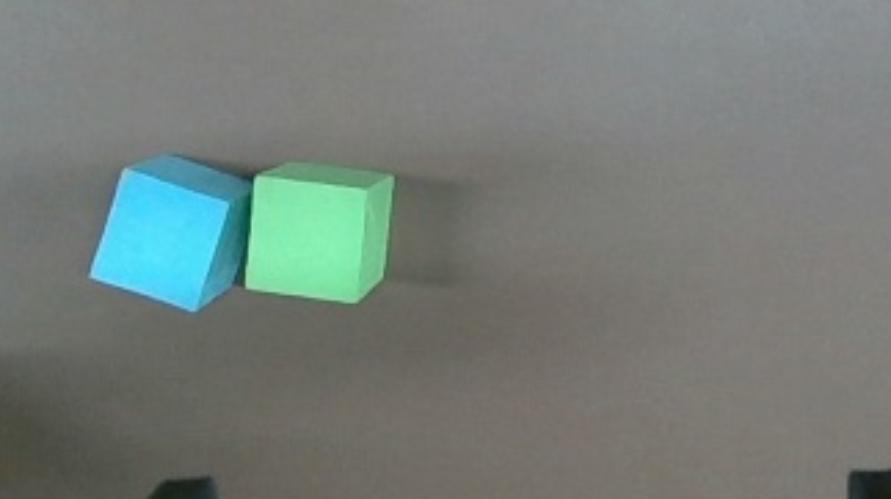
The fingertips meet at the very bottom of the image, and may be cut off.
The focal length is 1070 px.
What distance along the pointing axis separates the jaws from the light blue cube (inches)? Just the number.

15.1

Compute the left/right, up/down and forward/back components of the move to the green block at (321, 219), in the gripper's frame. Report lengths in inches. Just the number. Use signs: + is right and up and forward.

-5.2, -1.8, 15.0

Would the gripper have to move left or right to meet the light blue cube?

left

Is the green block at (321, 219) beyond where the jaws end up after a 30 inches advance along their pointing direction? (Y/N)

N

